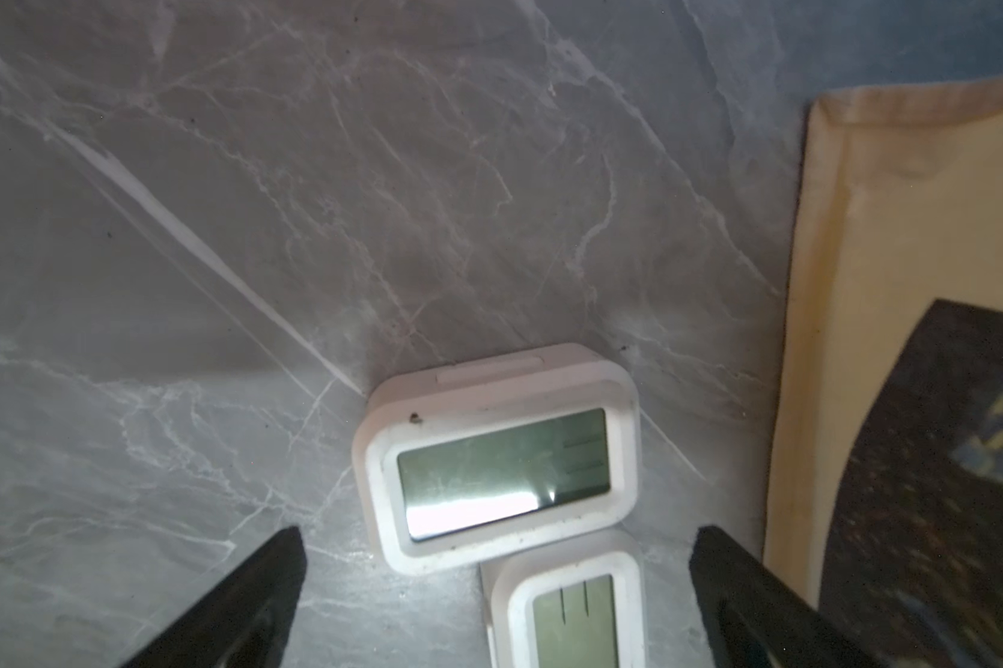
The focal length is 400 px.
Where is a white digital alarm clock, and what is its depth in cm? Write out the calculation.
Pixel: (497, 462)
Endpoints: (358, 486), (638, 426)
Apparent size = √((638 − 358)² + (486 − 426)²) = 286 px
Physical size ≈ 8.7 cm
Depth = focal length × physical size / apparent size = 400 × 8.7 / 286 = 12.2 cm
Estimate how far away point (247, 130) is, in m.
0.124
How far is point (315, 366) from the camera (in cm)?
13.7
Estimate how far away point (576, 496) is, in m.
0.129
